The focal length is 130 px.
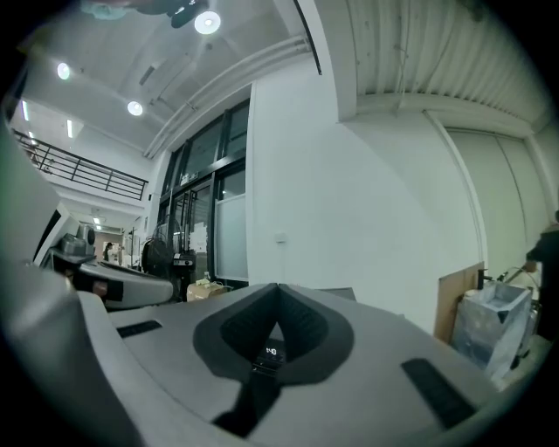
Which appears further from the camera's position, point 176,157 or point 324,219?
point 176,157

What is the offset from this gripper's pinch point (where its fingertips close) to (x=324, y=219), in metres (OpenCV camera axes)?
(0.374, -0.063, 0.952)

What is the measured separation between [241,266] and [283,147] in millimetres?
1585

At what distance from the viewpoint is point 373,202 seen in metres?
0.91

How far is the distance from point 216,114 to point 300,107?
278.0 cm

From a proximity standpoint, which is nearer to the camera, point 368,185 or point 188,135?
point 368,185

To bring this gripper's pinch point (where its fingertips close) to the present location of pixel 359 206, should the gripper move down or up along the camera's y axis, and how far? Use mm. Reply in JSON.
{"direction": "up", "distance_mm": 168}

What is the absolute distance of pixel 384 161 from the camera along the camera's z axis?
908mm

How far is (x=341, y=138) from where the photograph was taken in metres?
1.10

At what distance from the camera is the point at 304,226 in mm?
1122

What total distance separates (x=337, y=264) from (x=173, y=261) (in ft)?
4.12

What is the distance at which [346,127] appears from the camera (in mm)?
1091

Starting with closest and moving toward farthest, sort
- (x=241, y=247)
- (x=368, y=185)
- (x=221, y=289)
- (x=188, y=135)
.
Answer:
(x=368, y=185) → (x=221, y=289) → (x=241, y=247) → (x=188, y=135)

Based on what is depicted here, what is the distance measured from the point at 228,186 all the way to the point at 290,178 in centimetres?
140.1

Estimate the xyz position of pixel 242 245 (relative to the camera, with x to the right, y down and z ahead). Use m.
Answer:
(-0.521, 0.343, 1.745)

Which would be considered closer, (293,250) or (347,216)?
(347,216)

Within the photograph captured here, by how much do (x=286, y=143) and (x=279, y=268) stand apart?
1316mm

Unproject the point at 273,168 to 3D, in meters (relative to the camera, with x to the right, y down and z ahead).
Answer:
(-0.070, -0.559, 1.358)

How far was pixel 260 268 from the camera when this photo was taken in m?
1.23

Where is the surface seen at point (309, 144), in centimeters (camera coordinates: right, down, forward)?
(30.2, -78.8, 122.8)

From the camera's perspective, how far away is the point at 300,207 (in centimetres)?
116.7

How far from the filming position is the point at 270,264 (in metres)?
1.20

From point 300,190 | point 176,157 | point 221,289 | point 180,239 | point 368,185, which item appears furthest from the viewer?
point 176,157

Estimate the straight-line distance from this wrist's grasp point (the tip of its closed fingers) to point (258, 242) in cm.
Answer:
120.7

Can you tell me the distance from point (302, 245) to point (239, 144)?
228.9cm

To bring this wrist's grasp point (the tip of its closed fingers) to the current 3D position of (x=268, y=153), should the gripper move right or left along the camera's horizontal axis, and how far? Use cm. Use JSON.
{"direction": "left", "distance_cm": 13.0}

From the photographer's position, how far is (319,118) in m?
1.23
